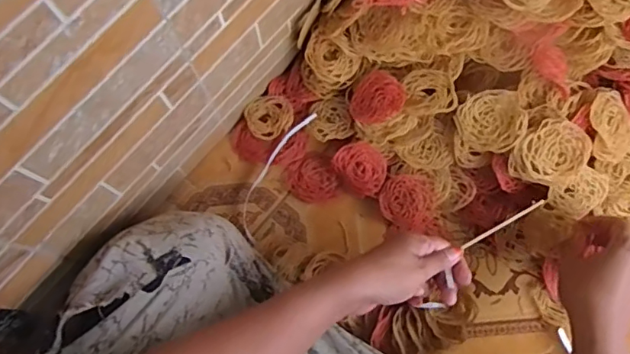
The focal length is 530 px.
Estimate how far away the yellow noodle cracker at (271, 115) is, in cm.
61.0
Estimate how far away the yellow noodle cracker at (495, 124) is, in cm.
54.0
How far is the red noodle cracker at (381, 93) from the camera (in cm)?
56.8
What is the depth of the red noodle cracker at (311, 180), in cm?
60.6
